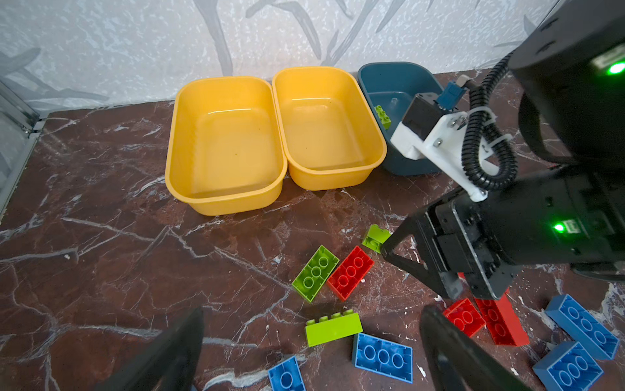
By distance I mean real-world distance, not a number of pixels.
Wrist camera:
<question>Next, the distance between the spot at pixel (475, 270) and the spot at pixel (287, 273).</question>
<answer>Approximately 22.2 cm.</answer>
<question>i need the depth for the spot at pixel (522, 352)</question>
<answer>It's roughly 28.1 cm from the lens.</answer>
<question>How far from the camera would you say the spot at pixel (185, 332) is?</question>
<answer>About 8.2 cm.</answer>
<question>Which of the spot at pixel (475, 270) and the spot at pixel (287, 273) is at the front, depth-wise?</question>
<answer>The spot at pixel (475, 270).</answer>
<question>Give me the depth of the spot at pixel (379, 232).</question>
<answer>Roughly 31.3 cm from the viewpoint.</answer>
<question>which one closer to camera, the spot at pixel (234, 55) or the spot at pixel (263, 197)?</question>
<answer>The spot at pixel (263, 197), it seems.</answer>
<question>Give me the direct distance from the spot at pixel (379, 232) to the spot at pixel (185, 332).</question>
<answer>Roughly 27.2 cm in a straight line.</answer>
